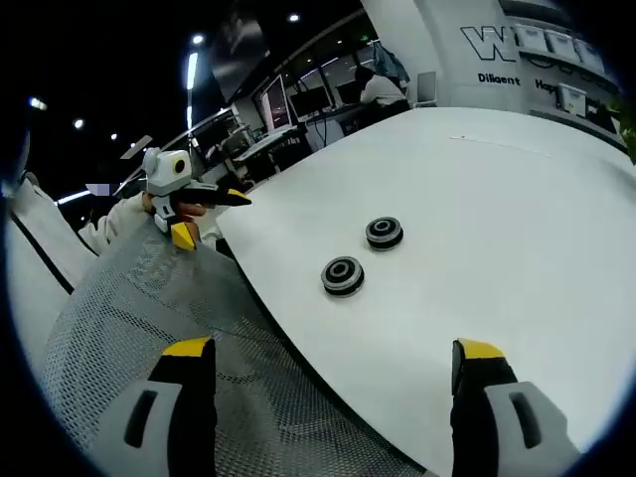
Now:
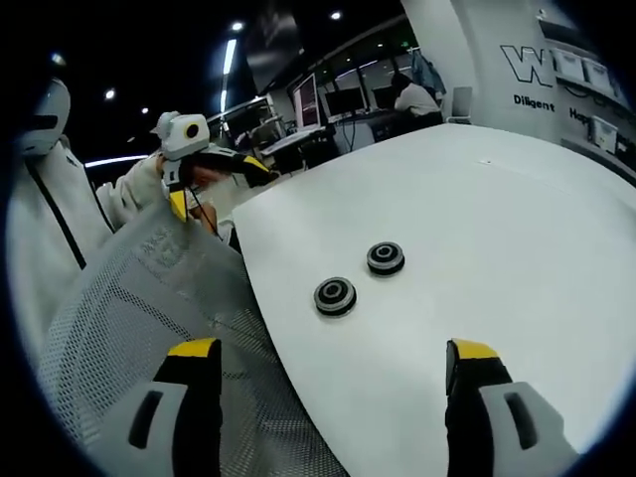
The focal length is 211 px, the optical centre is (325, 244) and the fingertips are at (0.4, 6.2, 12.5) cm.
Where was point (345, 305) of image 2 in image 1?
[353, 283]
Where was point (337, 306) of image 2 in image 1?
[345, 284]
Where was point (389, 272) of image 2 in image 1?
[389, 245]
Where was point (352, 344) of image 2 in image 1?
[362, 323]
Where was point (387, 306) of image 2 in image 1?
[390, 281]
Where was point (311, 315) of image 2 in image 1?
[320, 297]
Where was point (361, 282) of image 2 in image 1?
[363, 258]
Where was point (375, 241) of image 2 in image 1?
[371, 219]
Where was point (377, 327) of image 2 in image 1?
[383, 304]
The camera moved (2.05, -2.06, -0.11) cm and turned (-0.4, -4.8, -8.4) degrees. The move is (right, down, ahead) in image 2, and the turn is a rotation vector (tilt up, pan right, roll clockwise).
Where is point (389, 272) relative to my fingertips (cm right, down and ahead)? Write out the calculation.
Match in image 1: (389, 245)
Lens distortion: small
Without the rotation = (389, 245) rotated by (0.4, 4.8, 8.4) degrees = (408, 254)
Disparity in x = 408 - 389 = 19 px
Pixels from centre = 408 - 325 = 83 px
Depth = (focal length * move right - pixels from centre * move ahead) / disparity = (211 * 2.05 - 83 * (-0.11)) / 19 = (432.55 - (-9.13)) / 19 = 441.68 / 19 = 23.2 cm
Right of the camera: about 7.2 cm
Down from the camera: about 3.3 cm
Offset = (right, down, depth) - fingertips = (7.2, 3.3, 23.2) - (0.4, 6.2, 12.5) = (6.8, -2.9, 10.7) cm
Between the fingers? no
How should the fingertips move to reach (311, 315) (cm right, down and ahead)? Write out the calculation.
Match in image 1: (320, 297)
Lens distortion: small
Without the rotation = (320, 297) rotated by (0.4, 4.8, 8.4) degrees = (330, 295)
Disparity in y = 295 - 315 = -20 px
Pixels from centre = 295 - 244 = 51 px
Depth = (focal length * move down - pixels from centre * move ahead) / disparity = (211 * (-2.06) - 51 * (-0.11)) / (-20) = (-434.66 - (-5.61)) / (-20) = -429.05 / (-20) = 21.5 cm
Right of the camera: about -1.5 cm
Down from the camera: about 7.5 cm
Offset = (right, down, depth) - fingertips = (-1.5, 7.5, 21.5) - (0.4, 6.2, 12.5) = (-1.9, 1.3, 9.0) cm
Between the fingers? no
